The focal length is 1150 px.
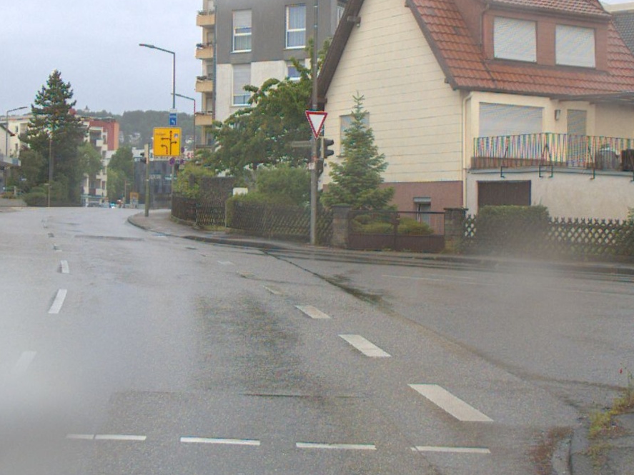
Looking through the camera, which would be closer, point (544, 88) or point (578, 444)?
point (578, 444)

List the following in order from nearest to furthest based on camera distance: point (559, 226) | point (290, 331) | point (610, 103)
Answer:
point (290, 331), point (559, 226), point (610, 103)

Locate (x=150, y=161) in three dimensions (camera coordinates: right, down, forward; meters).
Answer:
(-8.96, -3.89, 61.74)

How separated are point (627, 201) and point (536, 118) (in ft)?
12.7

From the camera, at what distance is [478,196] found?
3284 cm

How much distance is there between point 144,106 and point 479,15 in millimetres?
30954

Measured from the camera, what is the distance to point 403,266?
77.9 feet

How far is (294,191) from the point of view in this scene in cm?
3641

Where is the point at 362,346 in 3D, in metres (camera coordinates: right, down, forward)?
(0.44, 1.03, 11.61)

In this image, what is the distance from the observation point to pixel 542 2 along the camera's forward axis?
116 feet

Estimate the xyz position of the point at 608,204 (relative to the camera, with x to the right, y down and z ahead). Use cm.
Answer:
(783, -85, 3159)

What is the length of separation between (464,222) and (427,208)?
5767 millimetres

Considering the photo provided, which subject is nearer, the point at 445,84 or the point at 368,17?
the point at 445,84

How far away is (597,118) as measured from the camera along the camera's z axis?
35.7m

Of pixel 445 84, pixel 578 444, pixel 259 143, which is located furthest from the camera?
pixel 259 143

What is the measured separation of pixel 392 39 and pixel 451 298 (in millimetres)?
20389

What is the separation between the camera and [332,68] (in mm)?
38243

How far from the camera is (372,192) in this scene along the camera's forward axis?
105 feet

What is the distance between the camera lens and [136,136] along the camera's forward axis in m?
61.4

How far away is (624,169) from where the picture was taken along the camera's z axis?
31763 mm

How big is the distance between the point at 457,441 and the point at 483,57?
27608 millimetres

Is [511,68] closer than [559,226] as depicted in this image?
No

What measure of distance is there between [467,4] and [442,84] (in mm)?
2692
